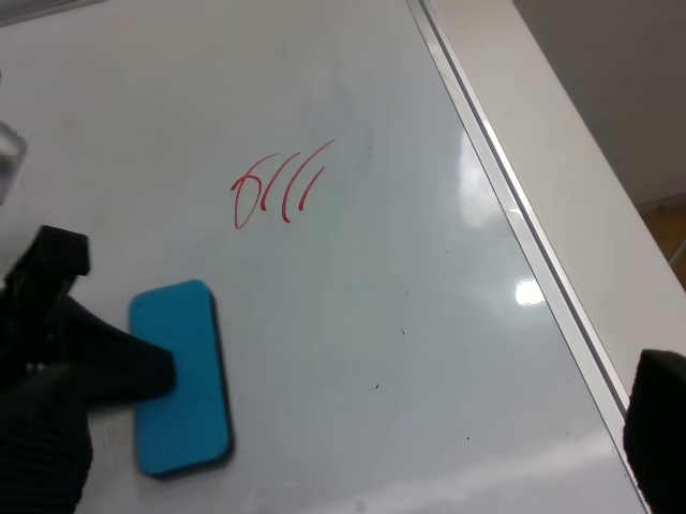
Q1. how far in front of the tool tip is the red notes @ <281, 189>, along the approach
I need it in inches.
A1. 14.4

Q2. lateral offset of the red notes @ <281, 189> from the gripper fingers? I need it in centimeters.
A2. 4.7 left

